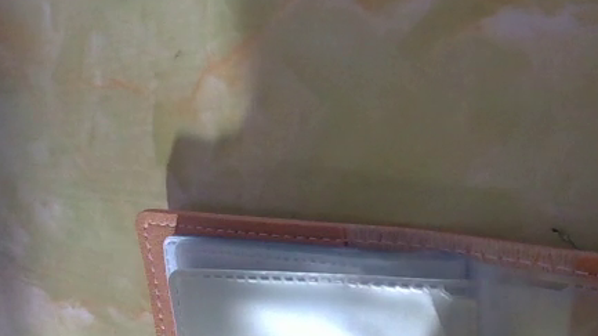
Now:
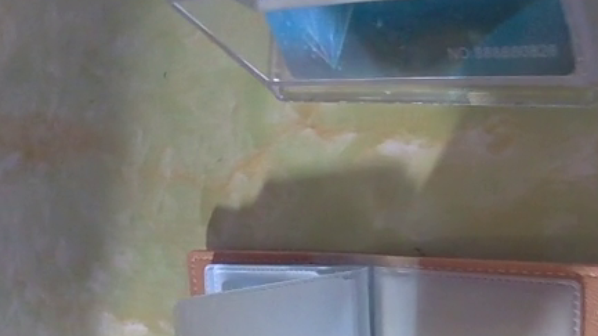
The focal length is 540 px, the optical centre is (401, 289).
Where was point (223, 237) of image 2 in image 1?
[191, 189]
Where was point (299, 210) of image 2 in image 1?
[320, 146]
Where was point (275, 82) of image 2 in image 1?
out of view
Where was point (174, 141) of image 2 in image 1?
[102, 22]
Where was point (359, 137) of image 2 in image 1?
[443, 3]
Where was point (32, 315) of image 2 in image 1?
out of view
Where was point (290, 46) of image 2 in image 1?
out of view
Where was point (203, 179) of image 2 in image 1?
[154, 87]
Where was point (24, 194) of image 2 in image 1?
out of view
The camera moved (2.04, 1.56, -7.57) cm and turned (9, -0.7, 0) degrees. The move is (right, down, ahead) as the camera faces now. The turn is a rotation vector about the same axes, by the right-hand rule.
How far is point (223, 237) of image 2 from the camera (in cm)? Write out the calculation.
Same point in image 1: (191, 189)
Lens distortion: small
Corrected for the turn = (191, 189) rotated by (-9, 0.7, 0) degrees = (202, 275)
Disparity in y = 275 - 237 = 38 px
Pixels from centre = 275 - 289 = -14 px
Depth = (focal length * move down - pixels from centre * move ahead) / disparity = (540 * 1.56 - (-14) * (-7.57)) / 38 = (842.4 - 105.98) / 38 = 736.42 / 38 = 19.4 cm
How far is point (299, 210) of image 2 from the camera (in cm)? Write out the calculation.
Same point in image 1: (320, 146)
Lens distortion: small
Corrected for the turn = (320, 146) rotated by (-9, 0.7, 0) degrees = (329, 234)
Disparity in x = 329 - 299 = 30 px
Pixels from centre = 329 - 401 = -72 px
Depth = (focal length * move right - pixels from centre * move ahead) / disparity = (540 * 2.04 - (-72) * (-7.57)) / 30 = (1101.6 - 545.04) / 30 = 556.56 / 30 = 18.6 cm
